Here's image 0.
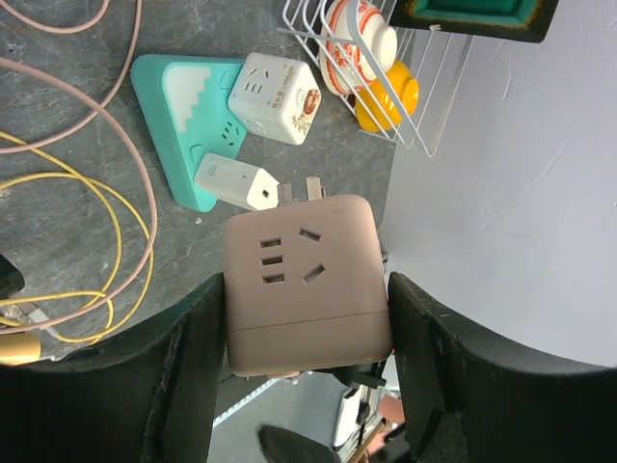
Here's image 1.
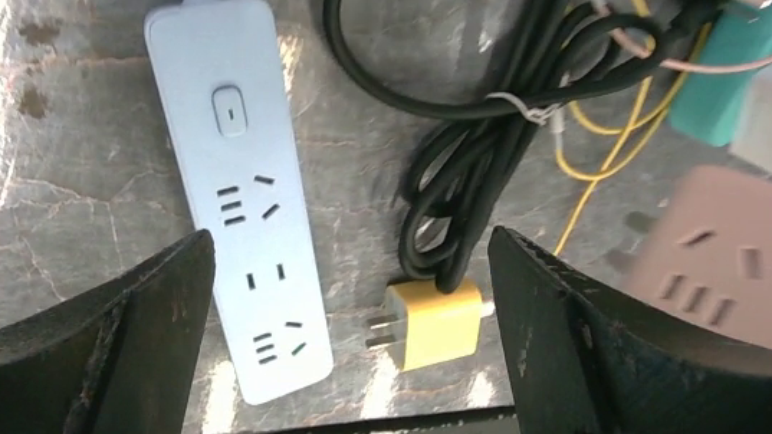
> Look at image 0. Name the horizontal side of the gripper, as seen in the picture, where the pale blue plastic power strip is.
Left
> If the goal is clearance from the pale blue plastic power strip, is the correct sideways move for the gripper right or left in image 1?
Left
